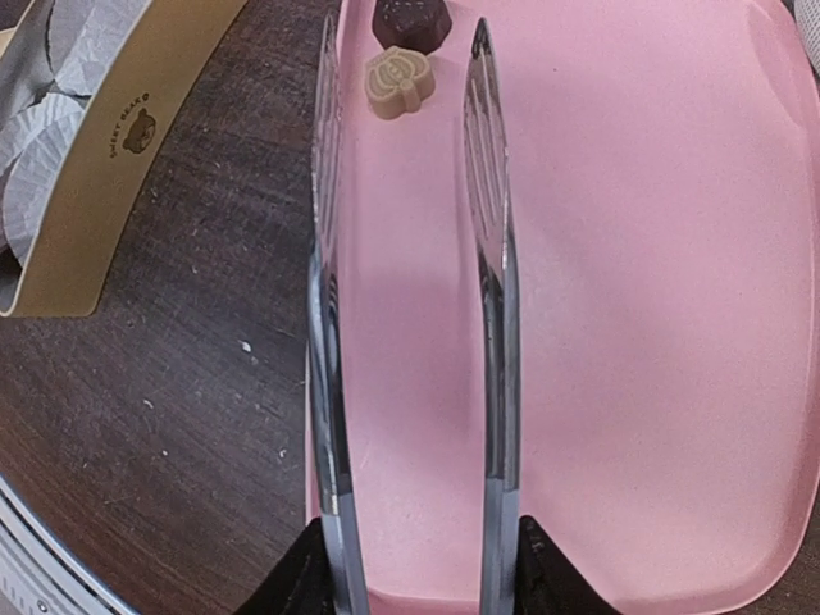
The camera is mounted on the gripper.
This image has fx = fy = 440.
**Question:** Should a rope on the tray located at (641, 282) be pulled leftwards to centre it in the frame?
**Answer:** yes

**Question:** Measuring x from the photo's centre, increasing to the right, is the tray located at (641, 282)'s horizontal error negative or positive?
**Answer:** positive

